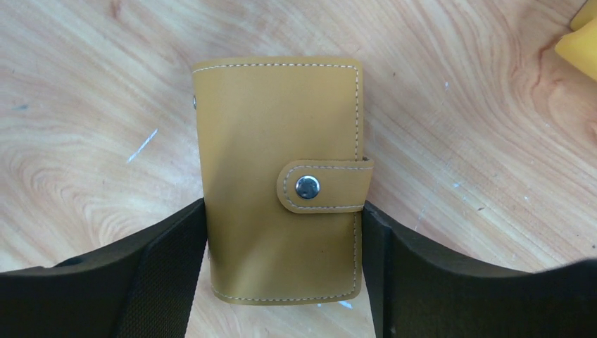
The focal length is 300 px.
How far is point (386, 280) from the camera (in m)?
0.101
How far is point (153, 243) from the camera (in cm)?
8.9
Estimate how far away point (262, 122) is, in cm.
11.9
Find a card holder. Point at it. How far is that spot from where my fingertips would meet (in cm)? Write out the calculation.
Where the fingertips would meet: pixel (283, 207), depth ≈ 14.9 cm
Card holder: pixel (286, 169), depth ≈ 11.8 cm
Forward = object depth − fingertip depth = 11.8 − 14.9 = -3.1 cm
Right of the fingertips ≈ 0.3 cm
Down from the fingertips ≈ -1.9 cm
Straight-line distance = √(forward² + right² + down²) = √((-3.1)² + 0.3² + (-1.9)²) = 3.6 cm
